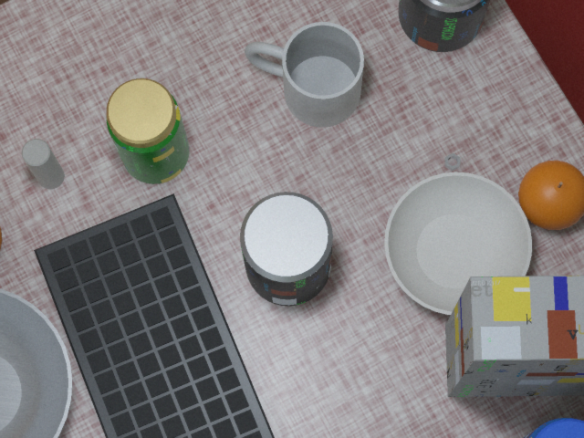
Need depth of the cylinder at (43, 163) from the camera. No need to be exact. approximately 4 feet
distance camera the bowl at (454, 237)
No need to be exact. approximately 4 feet
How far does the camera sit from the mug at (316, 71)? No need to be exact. approximately 4 feet
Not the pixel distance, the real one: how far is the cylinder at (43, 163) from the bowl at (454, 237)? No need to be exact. approximately 1 foot
